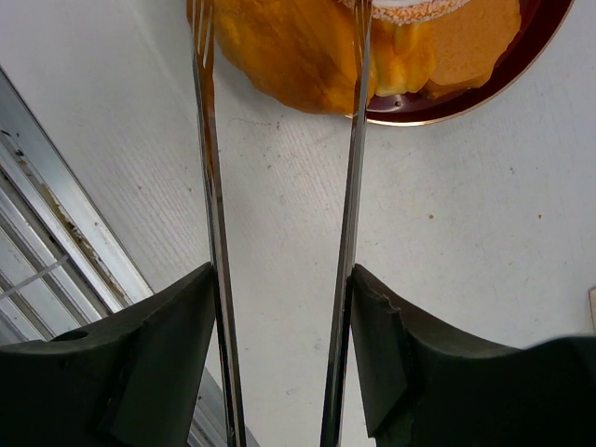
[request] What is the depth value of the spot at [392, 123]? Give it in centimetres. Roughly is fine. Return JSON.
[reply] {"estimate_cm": 28}
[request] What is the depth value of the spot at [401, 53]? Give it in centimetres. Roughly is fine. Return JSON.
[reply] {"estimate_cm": 25}
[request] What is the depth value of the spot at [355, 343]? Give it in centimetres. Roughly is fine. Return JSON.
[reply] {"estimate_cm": 13}
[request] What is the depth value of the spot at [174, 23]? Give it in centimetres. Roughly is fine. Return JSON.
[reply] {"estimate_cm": 26}
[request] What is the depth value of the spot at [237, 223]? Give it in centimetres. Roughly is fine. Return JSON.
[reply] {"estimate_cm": 31}
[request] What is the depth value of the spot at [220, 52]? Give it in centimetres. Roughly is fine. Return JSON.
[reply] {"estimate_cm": 27}
